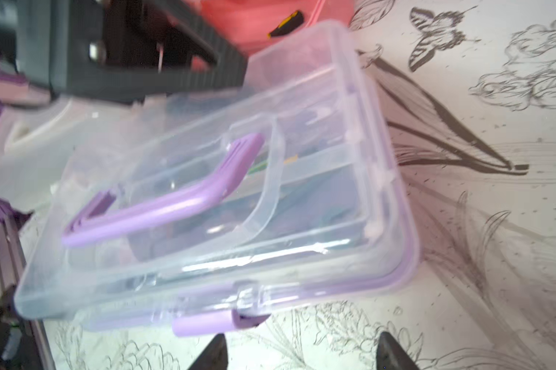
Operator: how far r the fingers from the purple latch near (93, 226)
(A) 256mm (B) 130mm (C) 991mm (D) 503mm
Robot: (B) 130mm
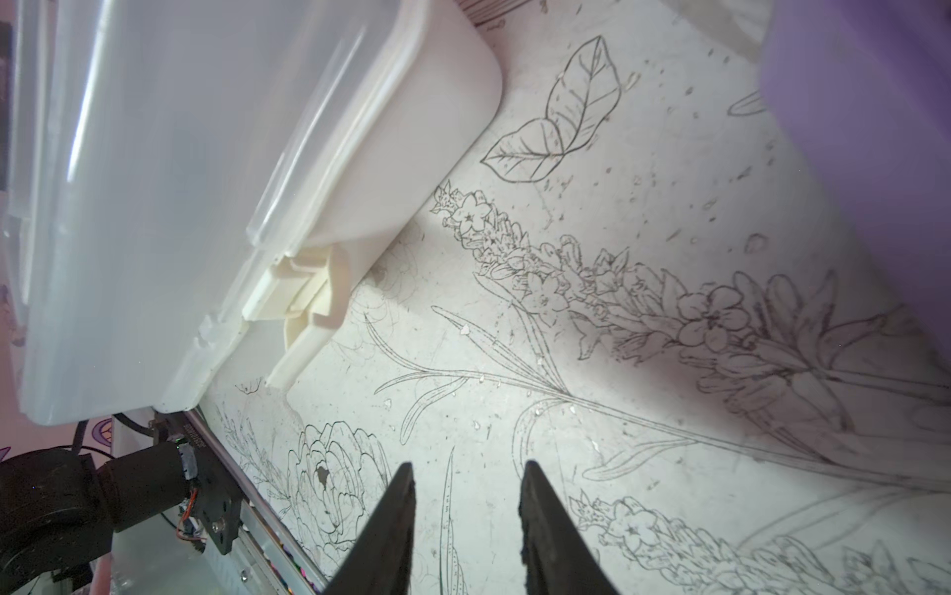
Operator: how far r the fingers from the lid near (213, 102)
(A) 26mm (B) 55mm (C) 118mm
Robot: (C) 118mm
